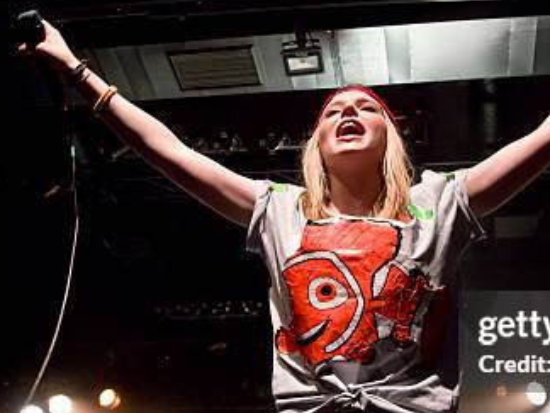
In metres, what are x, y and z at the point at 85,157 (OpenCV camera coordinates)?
(-1.28, -0.33, 5.37)

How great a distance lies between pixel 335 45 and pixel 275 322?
8.90 ft

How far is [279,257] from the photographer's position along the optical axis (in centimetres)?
170

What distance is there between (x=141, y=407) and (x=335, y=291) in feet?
20.1

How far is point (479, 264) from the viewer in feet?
21.3

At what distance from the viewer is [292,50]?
4165 mm

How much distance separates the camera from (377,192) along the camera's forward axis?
1.87m

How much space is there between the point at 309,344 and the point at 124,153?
4.02 m

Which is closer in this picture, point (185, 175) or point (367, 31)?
point (185, 175)

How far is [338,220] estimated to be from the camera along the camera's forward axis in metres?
1.72

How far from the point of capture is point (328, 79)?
4.42 m

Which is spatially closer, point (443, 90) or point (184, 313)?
point (443, 90)

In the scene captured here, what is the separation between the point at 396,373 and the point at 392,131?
28.2 inches

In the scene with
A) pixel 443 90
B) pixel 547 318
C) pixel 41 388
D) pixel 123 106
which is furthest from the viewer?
pixel 41 388

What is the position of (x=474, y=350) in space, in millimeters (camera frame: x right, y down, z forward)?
(1619, 1176, 6030)

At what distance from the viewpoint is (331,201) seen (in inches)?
74.0

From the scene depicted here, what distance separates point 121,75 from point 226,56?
0.65 metres

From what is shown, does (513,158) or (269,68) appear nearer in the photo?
(513,158)

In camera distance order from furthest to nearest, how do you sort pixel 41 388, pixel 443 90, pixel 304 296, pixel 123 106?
1. pixel 41 388
2. pixel 443 90
3. pixel 123 106
4. pixel 304 296

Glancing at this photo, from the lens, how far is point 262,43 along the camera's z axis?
166 inches

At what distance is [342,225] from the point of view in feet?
5.55

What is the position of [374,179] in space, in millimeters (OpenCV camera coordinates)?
(245, -67, 1864)

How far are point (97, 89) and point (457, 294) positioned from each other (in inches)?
38.8
